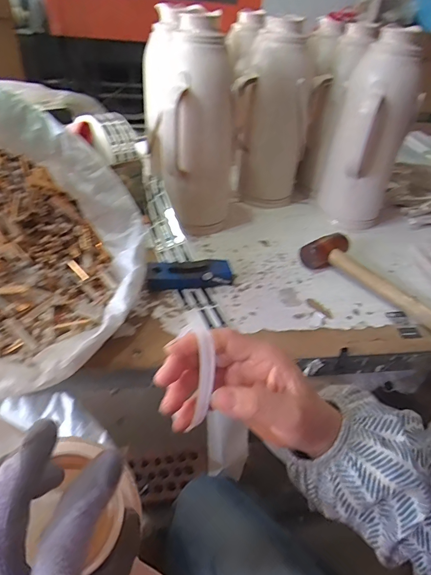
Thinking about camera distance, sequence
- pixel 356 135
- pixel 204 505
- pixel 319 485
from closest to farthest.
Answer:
pixel 319 485, pixel 204 505, pixel 356 135

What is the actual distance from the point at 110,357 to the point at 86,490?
31.9 cm

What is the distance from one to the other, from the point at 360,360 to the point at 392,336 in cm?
6.5

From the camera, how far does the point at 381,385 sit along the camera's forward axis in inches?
39.35

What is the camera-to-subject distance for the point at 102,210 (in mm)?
523

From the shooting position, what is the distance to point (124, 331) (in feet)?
1.70

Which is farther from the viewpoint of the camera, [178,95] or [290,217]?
[290,217]

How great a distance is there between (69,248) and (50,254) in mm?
35

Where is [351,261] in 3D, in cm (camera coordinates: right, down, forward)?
(23.8, -4.6, 65.8)

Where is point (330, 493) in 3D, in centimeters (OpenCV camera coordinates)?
(8.4, 15.0, 27.6)

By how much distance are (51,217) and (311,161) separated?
607 millimetres

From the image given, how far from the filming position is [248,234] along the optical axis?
2.546 feet

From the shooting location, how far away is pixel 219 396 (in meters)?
0.23

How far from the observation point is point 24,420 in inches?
20.10

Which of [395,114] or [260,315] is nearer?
[260,315]

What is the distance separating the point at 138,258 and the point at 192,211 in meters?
0.25

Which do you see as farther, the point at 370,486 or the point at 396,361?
the point at 396,361

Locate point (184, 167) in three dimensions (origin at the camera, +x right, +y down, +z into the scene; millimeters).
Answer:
(-54, -213, 662)

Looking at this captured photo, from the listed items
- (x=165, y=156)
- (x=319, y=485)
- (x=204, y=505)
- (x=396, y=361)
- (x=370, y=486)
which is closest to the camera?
(x=370, y=486)

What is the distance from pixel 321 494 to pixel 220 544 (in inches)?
9.35

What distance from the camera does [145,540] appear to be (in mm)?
710

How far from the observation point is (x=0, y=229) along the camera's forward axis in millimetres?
528

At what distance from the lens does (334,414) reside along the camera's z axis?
0.28m
